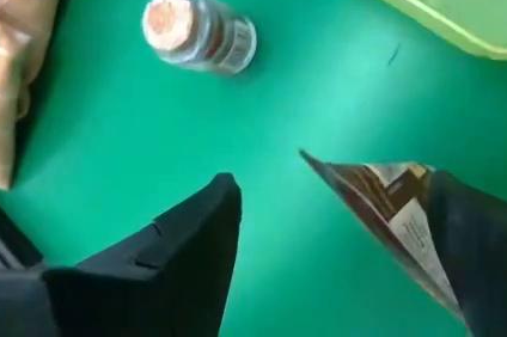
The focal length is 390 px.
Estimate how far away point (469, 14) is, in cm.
20.0
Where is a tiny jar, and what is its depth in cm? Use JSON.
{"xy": [197, 30], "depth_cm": 20.4}
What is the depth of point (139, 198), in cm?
29.3
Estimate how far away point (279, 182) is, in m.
0.250
